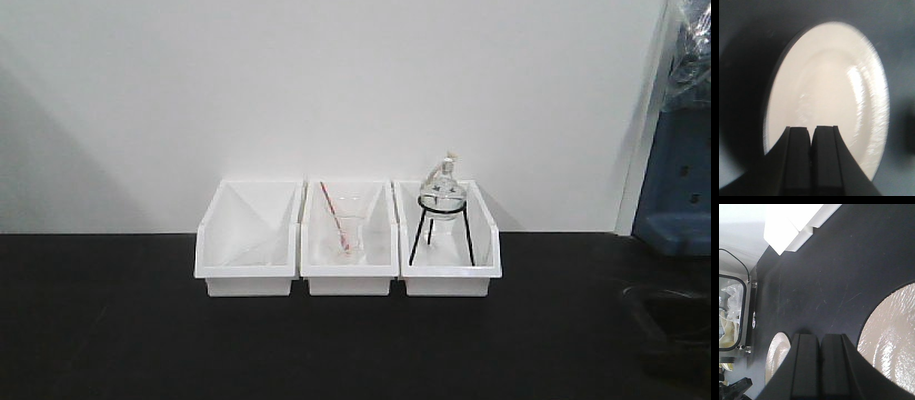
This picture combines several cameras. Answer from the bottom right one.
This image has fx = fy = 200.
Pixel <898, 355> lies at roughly 0.252 m from the camera.
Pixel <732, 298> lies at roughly 1.068 m from the camera.
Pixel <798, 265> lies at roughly 0.649 m from the camera.
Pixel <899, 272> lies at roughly 0.304 m from the camera.
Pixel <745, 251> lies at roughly 1.173 m from the camera.
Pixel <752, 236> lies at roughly 1.042 m from the camera.
